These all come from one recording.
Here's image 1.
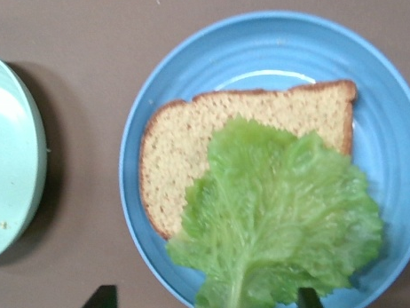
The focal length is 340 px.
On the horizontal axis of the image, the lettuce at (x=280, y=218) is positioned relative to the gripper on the right.
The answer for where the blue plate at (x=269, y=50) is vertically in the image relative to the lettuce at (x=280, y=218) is up.
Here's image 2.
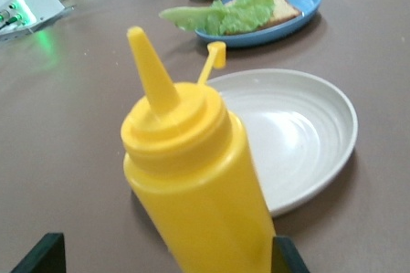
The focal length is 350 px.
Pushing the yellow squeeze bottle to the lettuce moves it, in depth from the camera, farther
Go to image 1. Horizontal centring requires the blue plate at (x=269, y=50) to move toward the left.
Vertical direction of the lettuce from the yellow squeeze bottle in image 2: up
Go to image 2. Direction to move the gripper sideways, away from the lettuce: left.
